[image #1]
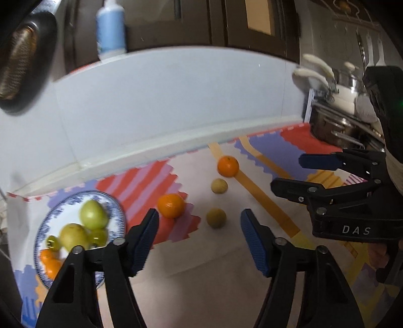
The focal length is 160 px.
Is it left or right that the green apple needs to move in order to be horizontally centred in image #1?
right

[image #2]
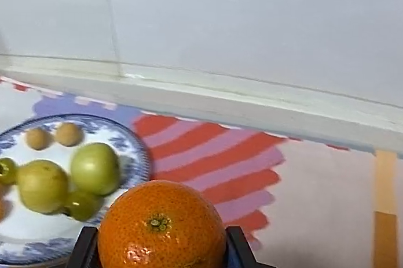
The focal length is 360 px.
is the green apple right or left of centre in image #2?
left

